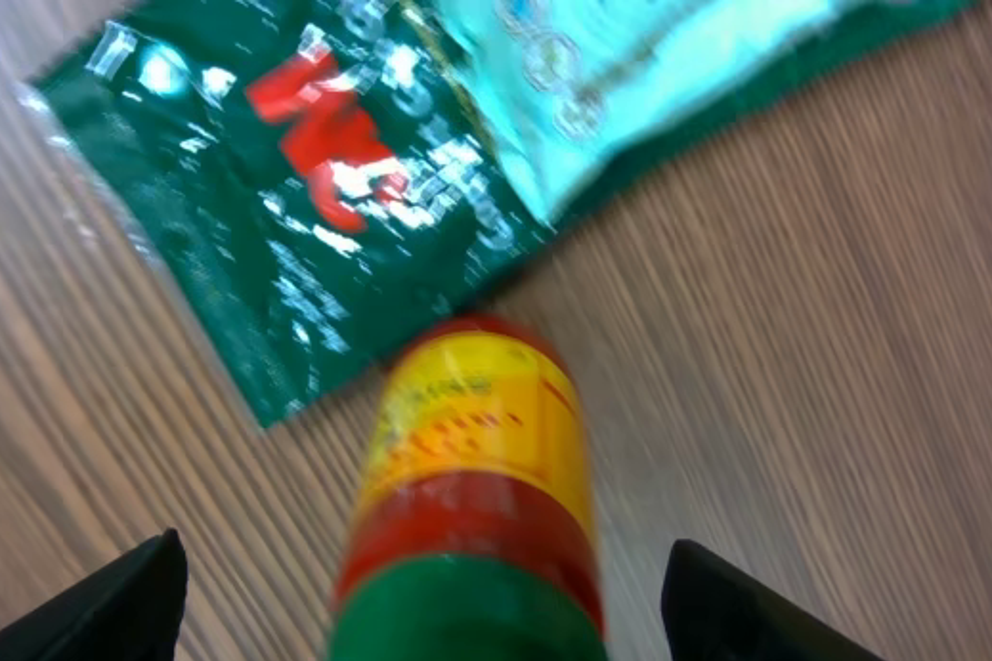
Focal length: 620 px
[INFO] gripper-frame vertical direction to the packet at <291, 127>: up
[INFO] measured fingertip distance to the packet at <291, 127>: 0.150 m
